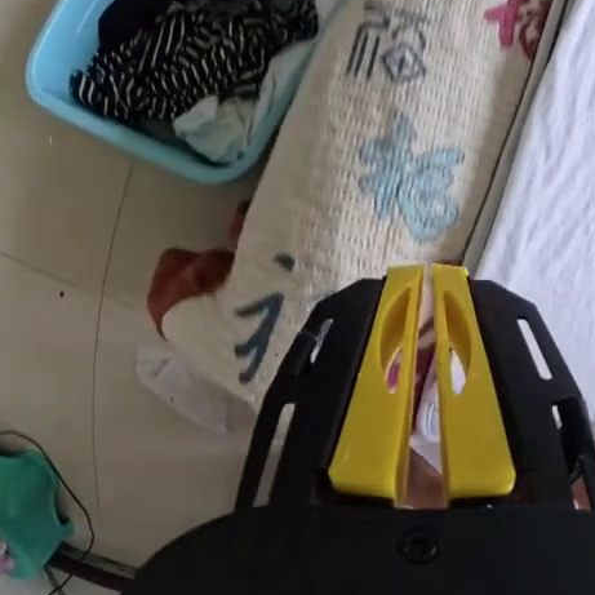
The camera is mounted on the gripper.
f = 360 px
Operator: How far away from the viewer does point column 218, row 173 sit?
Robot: about 42.6 cm
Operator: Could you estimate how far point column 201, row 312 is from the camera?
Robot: about 31.7 cm
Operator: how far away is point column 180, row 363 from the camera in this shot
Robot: about 76.2 cm
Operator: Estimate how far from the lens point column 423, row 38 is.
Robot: about 21.4 cm
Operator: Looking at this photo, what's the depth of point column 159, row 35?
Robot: about 43.4 cm
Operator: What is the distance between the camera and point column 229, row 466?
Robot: about 84.6 cm
